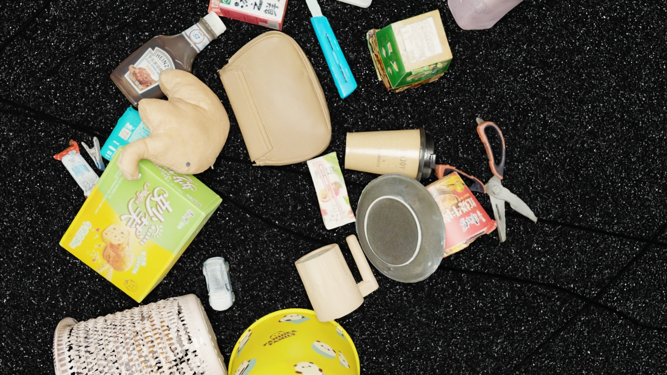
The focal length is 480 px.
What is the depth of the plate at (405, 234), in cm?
76.3
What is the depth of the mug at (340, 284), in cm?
80.2
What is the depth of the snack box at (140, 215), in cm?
73.9
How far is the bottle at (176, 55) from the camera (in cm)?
77.6
